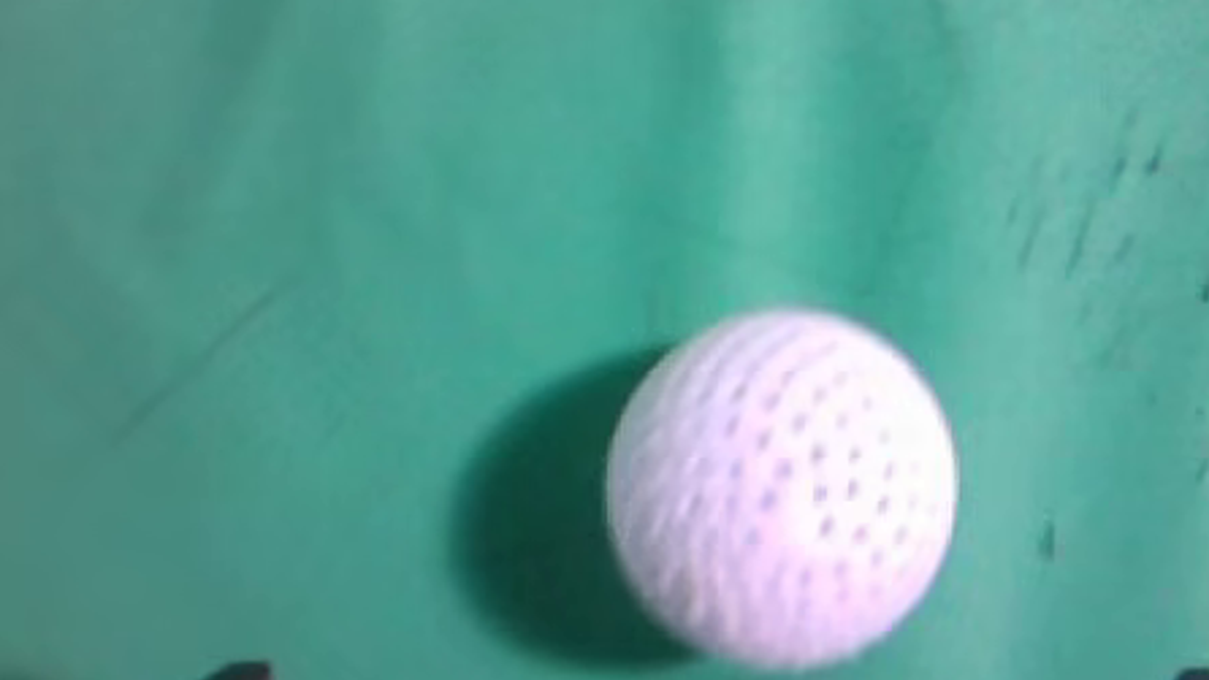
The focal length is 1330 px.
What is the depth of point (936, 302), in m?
0.177
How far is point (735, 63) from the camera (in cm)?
17.7
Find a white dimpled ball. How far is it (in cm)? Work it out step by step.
Pixel: (782, 480)
Edges: (780, 310), (780, 667)
Size in the image = 667 − 310 = 357 px
Real size ≈ 4.0 cm
Depth = focal length × real size / size in the image = 1330 × 4.0 / 357 = 14.9 cm
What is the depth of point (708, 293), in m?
0.178
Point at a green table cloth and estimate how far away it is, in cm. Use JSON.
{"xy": [318, 115], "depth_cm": 17.8}
